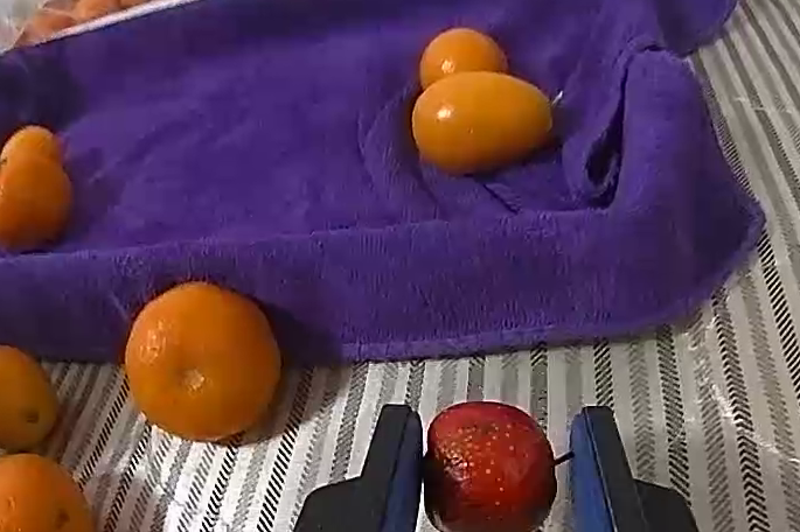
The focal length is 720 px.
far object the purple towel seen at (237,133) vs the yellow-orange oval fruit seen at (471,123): The purple towel
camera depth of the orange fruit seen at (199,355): 16.1 centimeters
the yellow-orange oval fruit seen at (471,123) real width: 3.0 centimeters
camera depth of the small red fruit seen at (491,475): 11.0 centimeters
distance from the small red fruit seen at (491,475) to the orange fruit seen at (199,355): 8.7 centimeters
